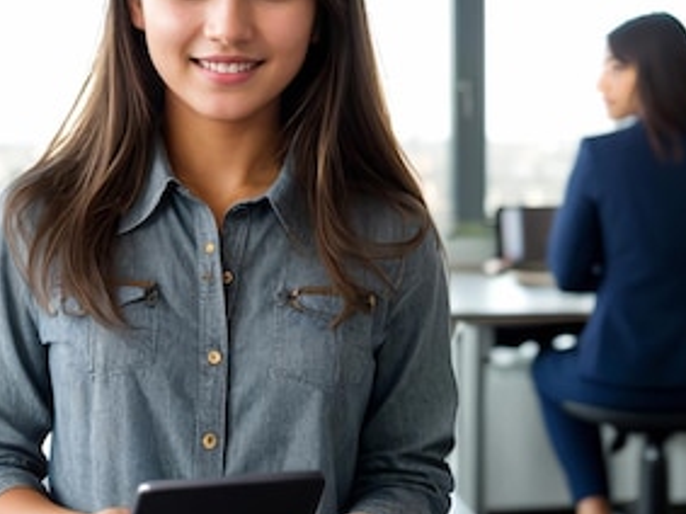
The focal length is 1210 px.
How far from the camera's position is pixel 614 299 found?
3.26 meters

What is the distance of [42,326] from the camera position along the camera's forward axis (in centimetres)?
114

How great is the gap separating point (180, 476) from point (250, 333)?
149mm

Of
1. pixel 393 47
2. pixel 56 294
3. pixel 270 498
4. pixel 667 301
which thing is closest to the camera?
pixel 270 498

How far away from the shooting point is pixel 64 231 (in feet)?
3.67

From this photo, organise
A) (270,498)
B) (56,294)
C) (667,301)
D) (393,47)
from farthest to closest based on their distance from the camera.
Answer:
(393,47) > (667,301) > (56,294) > (270,498)

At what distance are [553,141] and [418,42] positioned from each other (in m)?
0.85

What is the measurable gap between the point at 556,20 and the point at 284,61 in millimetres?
5194

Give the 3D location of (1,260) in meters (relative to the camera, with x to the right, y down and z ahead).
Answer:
(-0.33, 0.00, 1.13)

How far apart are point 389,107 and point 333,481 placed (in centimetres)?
39

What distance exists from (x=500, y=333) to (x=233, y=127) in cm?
287

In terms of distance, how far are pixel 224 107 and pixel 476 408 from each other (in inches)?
114

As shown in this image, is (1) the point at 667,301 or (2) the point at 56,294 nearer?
(2) the point at 56,294

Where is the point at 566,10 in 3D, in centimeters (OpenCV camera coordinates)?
(110, -122, 609)

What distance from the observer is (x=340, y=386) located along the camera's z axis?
1149 millimetres

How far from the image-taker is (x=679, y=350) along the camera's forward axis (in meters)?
3.26

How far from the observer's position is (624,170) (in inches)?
127

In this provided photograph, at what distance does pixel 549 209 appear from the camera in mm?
4421

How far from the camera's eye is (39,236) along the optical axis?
1117mm

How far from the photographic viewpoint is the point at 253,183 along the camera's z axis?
122 cm

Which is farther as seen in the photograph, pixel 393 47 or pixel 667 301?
pixel 393 47

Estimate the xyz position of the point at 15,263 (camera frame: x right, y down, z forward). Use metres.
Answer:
(-0.31, 0.01, 1.13)

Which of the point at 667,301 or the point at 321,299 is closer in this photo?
the point at 321,299
